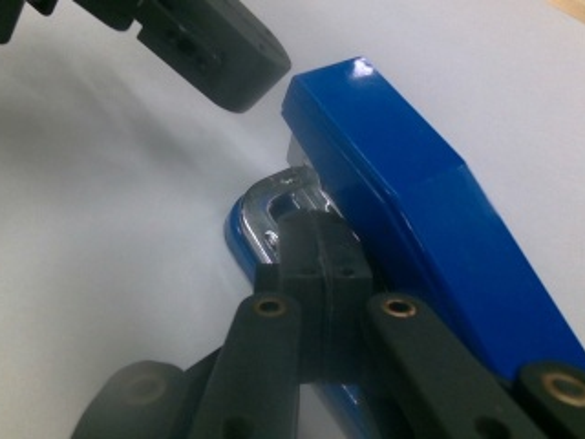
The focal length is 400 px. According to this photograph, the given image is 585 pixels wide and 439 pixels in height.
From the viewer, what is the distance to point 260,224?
0.121 meters

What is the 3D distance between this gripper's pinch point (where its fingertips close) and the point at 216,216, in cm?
4.1

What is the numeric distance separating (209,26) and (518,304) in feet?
0.330

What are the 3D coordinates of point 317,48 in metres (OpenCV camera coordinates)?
(0.013, -0.088, 0.205)

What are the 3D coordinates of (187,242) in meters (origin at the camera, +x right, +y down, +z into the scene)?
(-0.036, 0.008, 0.133)

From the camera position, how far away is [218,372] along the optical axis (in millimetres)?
53

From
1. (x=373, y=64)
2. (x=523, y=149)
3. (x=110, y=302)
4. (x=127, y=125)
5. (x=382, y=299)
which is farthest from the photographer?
(x=373, y=64)

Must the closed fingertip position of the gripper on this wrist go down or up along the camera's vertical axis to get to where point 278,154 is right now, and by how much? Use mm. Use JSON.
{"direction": "up", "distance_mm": 33}

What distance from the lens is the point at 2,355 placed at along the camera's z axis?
0.105m

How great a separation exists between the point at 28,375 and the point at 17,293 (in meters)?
0.026

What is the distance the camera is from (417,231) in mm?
81

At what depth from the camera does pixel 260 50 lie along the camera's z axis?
0.112 meters

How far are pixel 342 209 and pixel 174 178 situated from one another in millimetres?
85

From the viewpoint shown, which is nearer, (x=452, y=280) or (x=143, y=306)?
(x=452, y=280)

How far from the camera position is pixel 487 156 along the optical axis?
17.5cm

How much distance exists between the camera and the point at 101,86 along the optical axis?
17.1cm

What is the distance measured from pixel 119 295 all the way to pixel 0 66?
131mm

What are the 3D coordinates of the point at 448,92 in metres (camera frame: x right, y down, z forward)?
(0.076, -0.062, 0.197)

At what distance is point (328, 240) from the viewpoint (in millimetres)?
84

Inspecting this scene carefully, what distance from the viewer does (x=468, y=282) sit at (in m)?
0.080

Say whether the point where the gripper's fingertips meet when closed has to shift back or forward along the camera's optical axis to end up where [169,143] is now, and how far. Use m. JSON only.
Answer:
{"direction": "forward", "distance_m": 0.044}

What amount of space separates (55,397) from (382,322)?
9.1cm

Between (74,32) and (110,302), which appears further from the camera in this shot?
(74,32)

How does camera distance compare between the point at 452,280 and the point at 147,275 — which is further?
the point at 147,275

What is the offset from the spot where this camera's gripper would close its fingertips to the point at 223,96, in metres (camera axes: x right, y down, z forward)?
(-0.024, -0.044, 0.008)

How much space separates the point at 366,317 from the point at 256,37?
8.6 centimetres

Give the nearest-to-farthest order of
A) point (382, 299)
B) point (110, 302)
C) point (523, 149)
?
point (382, 299)
point (110, 302)
point (523, 149)
